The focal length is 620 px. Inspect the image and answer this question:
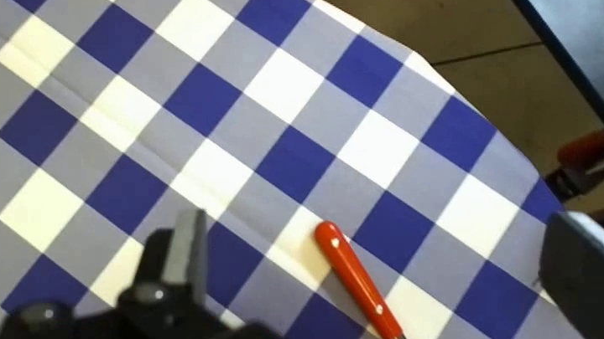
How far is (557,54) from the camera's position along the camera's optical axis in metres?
0.45

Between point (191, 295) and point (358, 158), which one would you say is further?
point (358, 158)

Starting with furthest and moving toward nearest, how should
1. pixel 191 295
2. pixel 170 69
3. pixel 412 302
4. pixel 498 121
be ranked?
pixel 498 121
pixel 170 69
pixel 412 302
pixel 191 295

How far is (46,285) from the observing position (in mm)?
404

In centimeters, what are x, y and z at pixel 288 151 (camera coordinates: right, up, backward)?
(-1.0, 1.3, -44.1)

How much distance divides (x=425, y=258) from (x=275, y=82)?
16.4cm

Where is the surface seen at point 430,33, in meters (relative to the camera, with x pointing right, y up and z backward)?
(0.268, 0.287, -1.312)

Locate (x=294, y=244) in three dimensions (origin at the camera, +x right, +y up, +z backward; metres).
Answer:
(-0.006, -0.052, -0.424)

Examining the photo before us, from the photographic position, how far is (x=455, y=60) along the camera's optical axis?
130.4 centimetres

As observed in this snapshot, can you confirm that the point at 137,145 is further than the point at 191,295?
Yes

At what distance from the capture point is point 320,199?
1.423 ft

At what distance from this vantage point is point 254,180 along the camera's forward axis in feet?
1.42

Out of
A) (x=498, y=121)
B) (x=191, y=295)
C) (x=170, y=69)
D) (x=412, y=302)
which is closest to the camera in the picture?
(x=191, y=295)

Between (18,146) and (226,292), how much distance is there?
0.18 m

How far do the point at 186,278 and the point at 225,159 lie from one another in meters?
0.32

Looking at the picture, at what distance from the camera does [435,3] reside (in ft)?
4.37

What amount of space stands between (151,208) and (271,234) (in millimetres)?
86

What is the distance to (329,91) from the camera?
17.89 inches

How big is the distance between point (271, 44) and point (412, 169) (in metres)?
0.14

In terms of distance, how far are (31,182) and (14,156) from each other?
0.02 metres

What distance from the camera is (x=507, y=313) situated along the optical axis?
425 mm

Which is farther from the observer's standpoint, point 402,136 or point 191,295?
point 402,136

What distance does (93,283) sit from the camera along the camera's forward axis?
407mm
